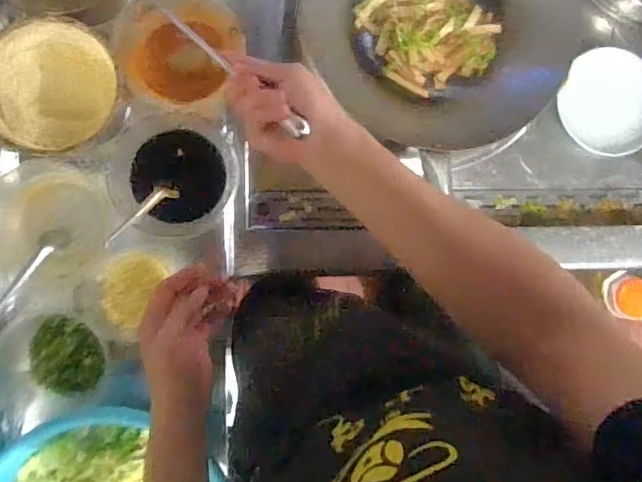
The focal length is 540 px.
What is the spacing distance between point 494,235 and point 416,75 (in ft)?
1.49

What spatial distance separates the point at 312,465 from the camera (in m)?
0.54

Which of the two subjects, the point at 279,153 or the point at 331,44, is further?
the point at 331,44

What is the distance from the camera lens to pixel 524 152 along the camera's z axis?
0.92 m

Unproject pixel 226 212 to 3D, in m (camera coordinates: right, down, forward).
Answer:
(-0.141, -0.049, 0.807)

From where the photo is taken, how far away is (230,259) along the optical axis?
823mm

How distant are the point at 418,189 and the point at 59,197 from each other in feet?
1.69

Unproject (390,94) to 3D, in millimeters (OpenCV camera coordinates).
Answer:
(118, -256, 898)

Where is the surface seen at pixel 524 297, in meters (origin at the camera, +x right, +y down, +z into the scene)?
(0.171, 0.042, 0.471)

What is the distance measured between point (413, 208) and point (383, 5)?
0.47 meters

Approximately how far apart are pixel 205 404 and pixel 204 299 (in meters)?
0.10

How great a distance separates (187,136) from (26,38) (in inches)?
9.61

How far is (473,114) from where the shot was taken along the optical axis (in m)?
0.84

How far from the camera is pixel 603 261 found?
88.3 centimetres

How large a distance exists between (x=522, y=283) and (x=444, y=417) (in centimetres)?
13.3

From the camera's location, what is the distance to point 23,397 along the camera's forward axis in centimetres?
78.0

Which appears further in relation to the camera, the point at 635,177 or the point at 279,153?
the point at 635,177

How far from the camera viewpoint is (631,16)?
923 mm

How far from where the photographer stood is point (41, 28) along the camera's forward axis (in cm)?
69.0

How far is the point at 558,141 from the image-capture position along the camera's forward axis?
921 millimetres
